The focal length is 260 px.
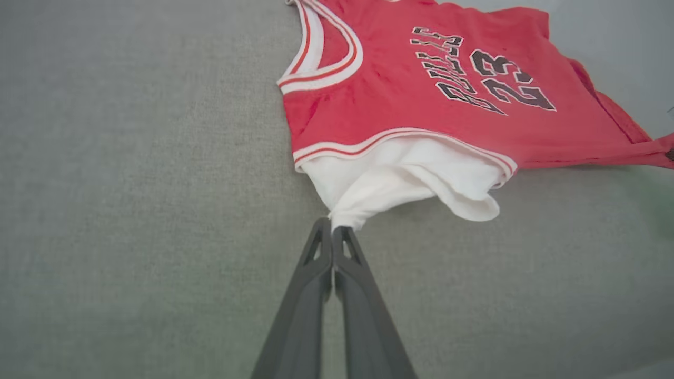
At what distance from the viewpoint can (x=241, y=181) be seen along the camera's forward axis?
0.590 ft

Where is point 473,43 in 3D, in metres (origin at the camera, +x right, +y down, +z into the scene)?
(0.151, -0.153, 0.279)

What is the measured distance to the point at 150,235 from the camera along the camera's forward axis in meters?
0.158

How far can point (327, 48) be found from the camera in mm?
236

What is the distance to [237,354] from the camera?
144 mm

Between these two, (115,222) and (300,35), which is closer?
(115,222)

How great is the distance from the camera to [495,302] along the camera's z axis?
0.613ft

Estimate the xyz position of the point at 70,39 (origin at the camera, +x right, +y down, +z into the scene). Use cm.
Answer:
(-22.9, -12.4, 21.0)

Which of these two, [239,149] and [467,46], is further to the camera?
[467,46]

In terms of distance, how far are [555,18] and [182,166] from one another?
23.04 inches

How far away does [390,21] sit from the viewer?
263 millimetres

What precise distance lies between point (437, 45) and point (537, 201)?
177mm

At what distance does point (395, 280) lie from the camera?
0.178m

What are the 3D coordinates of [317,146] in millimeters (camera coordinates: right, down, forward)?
(-13, -25, 179)

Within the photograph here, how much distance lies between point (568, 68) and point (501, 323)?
30.4cm

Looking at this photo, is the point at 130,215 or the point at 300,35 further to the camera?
the point at 300,35

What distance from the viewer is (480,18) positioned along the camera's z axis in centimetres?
30.4

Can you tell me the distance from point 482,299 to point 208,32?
0.319m

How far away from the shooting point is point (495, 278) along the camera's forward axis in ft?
0.633

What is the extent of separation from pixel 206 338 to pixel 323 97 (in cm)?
17.9

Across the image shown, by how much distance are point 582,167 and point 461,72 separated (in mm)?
153
